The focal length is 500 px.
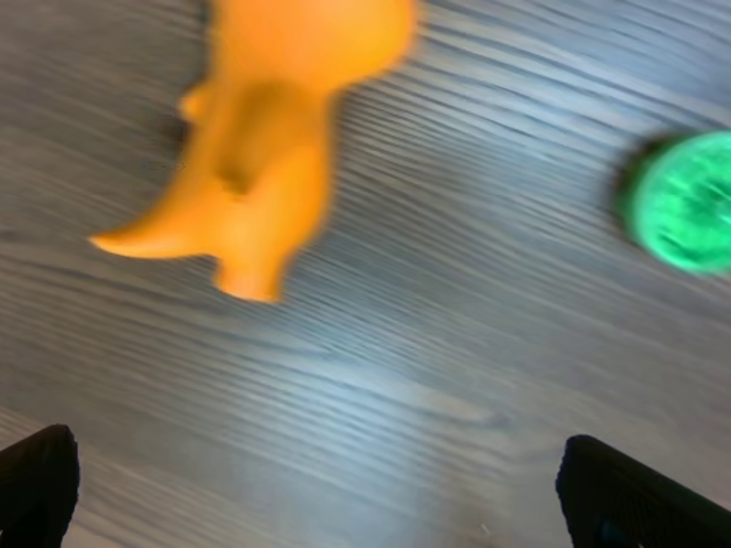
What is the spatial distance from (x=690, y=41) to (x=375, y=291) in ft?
0.51

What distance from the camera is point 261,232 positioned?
16.5 centimetres

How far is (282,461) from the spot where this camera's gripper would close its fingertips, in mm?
200

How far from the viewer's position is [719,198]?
19.1 centimetres

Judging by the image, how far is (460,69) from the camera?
204 mm

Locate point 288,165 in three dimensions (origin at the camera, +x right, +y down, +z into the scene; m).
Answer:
(-0.025, -0.035, 0.159)

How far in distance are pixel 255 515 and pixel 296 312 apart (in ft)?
0.45

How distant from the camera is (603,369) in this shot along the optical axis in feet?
0.80

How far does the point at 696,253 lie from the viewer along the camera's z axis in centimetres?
19.9

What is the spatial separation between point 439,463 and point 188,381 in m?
0.14

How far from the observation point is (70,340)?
262 mm

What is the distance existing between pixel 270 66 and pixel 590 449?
0.451 feet

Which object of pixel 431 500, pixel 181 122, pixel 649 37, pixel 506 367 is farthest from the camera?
pixel 431 500

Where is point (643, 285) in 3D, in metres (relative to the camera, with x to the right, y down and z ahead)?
(0.121, 0.005, 0.228)

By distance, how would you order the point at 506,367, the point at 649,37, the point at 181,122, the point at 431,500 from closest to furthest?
the point at 649,37 → the point at 181,122 → the point at 506,367 → the point at 431,500

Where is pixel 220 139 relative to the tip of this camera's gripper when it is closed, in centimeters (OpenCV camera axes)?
(-3.9, -7.9, 6.6)

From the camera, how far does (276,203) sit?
16.2 cm

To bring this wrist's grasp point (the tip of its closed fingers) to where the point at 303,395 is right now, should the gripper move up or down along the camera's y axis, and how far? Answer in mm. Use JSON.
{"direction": "down", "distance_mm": 30}

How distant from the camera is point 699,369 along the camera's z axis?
23.9cm

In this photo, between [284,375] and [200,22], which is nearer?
[200,22]

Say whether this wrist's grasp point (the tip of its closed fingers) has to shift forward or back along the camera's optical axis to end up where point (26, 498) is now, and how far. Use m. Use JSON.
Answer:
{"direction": "back", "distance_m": 0.021}

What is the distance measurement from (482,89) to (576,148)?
0.151 ft

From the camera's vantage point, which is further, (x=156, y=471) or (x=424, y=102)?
(x=156, y=471)

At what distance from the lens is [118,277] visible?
0.25m

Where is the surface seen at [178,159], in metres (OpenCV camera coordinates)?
(-0.087, -0.054, 0.224)

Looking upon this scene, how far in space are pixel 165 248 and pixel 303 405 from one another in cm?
12.6
